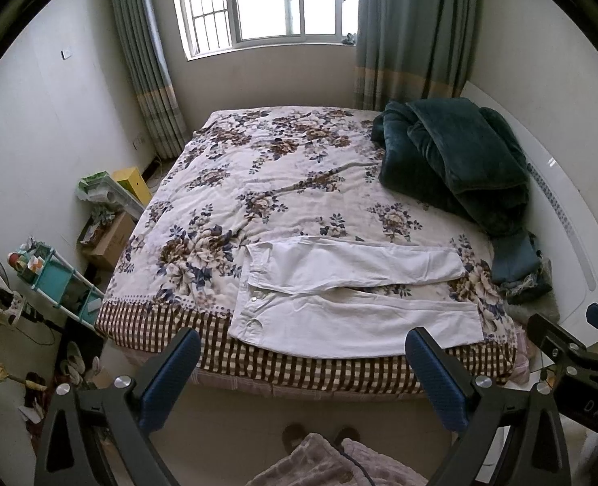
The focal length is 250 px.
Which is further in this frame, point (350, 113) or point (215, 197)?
point (350, 113)

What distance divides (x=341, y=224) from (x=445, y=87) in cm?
157.8

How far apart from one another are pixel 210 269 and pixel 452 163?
42.02 inches

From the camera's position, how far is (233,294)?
0.828 metres

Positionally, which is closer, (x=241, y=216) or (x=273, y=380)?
(x=273, y=380)

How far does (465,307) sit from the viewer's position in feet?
2.418

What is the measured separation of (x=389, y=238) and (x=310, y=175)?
1.622 feet

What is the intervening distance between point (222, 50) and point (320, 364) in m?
2.271

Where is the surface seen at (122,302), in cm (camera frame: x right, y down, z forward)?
(-72.9, 23.2, 81.7)

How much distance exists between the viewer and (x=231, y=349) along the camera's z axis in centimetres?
70.1

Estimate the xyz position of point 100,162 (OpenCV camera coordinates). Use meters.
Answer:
(-1.630, -0.685, 1.483)

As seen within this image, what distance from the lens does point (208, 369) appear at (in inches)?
26.20

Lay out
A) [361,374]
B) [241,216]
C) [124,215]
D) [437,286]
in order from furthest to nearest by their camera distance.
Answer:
1. [124,215]
2. [241,216]
3. [437,286]
4. [361,374]

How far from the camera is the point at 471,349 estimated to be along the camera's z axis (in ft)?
2.117

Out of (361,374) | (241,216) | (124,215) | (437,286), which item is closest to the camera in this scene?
(361,374)

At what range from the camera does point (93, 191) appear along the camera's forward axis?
1296 mm

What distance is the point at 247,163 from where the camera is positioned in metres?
1.283

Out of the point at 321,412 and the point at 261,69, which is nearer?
the point at 321,412

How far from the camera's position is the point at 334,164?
123.7cm

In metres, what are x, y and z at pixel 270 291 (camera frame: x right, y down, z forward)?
(-0.095, 0.163, 0.825)

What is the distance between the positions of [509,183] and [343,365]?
98.0 cm

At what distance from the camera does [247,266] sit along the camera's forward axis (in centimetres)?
89.3

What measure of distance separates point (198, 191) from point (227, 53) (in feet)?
4.368
